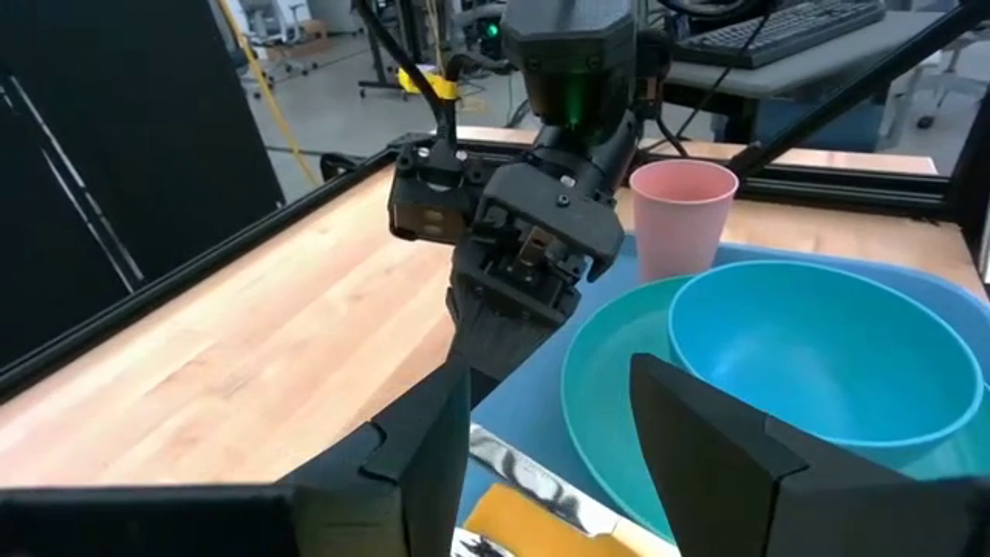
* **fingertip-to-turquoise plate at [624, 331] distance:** 29.4cm
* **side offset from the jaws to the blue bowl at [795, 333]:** right: 18.7cm
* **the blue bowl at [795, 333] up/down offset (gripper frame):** down: 8.9cm
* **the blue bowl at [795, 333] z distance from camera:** 33.2cm
